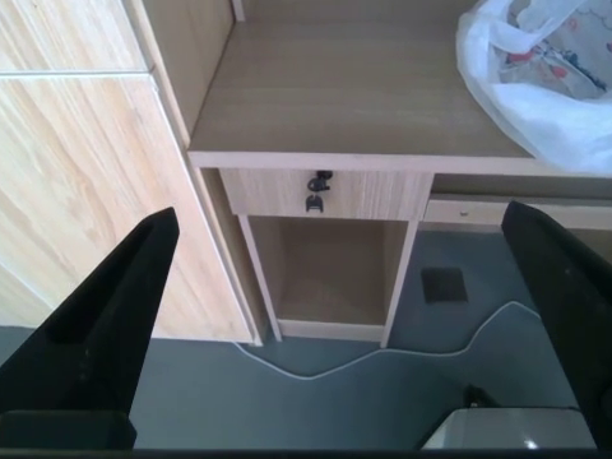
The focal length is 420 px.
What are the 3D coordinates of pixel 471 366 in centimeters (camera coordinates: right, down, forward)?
(42.2, 35.1, 107.6)

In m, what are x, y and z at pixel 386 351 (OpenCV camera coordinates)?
(0.212, 0.321, 1.104)

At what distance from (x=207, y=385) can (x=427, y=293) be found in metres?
0.642

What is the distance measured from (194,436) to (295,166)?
2.528 feet

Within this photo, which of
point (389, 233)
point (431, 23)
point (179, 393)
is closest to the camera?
point (431, 23)

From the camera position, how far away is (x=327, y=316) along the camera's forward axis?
40.16 inches

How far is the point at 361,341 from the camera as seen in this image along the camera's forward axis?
1.120 meters

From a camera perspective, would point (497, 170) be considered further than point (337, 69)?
No

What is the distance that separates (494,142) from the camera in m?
0.533

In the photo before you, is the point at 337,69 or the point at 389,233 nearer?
the point at 337,69

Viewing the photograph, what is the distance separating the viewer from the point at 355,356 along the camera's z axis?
1.097 meters

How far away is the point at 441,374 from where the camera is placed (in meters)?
1.066

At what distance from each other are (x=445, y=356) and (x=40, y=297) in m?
0.978

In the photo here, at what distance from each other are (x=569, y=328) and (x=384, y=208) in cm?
53.2

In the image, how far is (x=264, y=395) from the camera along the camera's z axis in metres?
1.046

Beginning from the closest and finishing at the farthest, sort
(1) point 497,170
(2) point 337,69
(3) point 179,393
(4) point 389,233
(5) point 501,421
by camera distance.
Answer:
(1) point 497,170 < (2) point 337,69 < (5) point 501,421 < (4) point 389,233 < (3) point 179,393

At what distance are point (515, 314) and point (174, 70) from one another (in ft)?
3.489

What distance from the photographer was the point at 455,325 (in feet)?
3.728

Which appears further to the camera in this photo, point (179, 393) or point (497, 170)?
point (179, 393)

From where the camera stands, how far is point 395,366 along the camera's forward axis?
1079mm

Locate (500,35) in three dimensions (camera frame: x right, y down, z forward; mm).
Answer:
(278, -278, 609)

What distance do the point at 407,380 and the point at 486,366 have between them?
0.208 meters

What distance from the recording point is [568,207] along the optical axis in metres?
0.600
